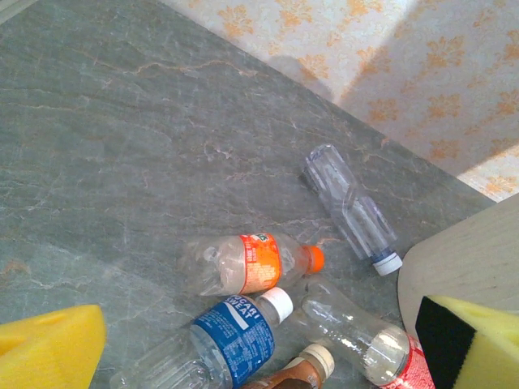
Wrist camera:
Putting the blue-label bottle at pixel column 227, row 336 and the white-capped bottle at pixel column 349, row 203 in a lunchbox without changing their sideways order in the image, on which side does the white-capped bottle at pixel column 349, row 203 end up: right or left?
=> right
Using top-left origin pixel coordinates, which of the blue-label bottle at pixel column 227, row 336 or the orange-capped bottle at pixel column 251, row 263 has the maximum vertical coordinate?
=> the blue-label bottle
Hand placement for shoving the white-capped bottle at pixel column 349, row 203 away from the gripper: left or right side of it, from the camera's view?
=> left
